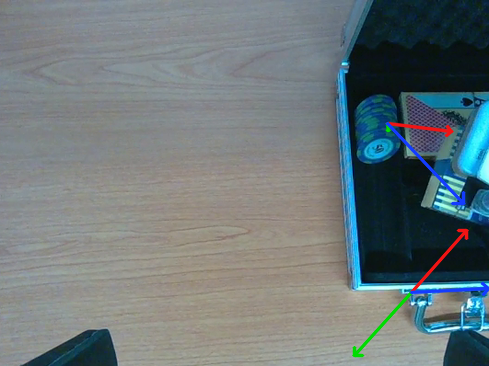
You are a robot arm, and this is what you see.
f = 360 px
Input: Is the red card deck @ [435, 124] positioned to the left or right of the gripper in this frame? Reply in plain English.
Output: In the photo, the red card deck @ [435, 124] is found to the right of the gripper.
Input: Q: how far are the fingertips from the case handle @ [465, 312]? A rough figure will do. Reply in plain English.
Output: The distance separating the case handle @ [465, 312] from the fingertips is 0.27 metres.
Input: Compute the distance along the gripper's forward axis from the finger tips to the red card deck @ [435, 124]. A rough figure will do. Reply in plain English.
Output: The axial distance from the jaws to the red card deck @ [435, 124] is 0.27 metres.
